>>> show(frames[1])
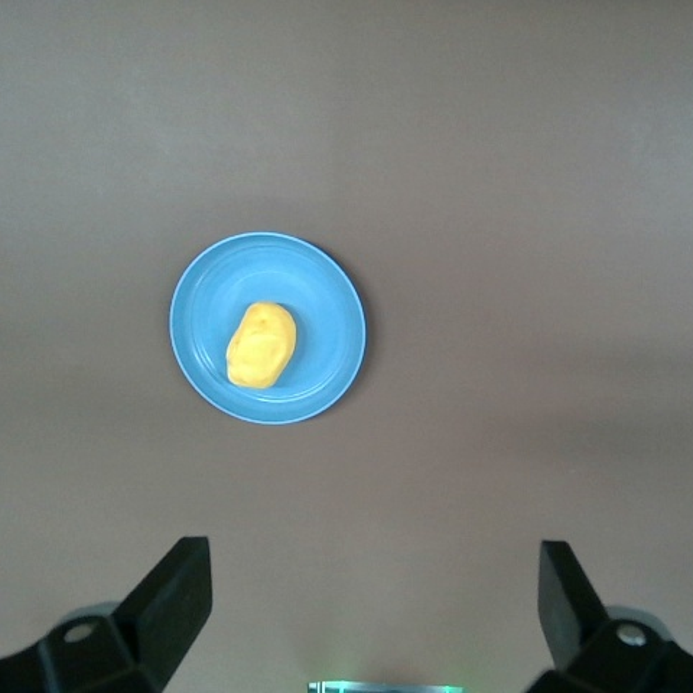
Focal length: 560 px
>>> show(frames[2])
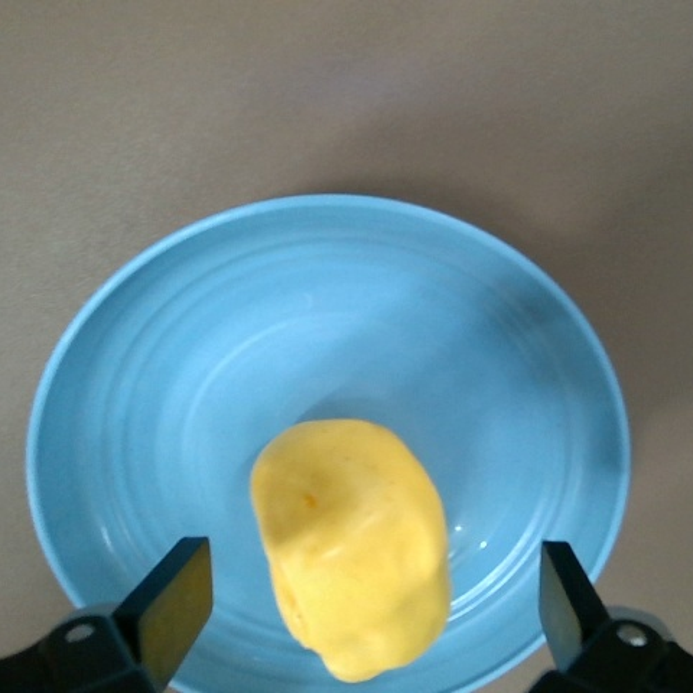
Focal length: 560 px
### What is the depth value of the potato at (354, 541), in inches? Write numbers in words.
seven inches

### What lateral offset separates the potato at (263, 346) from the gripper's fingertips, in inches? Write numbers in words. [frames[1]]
five inches left

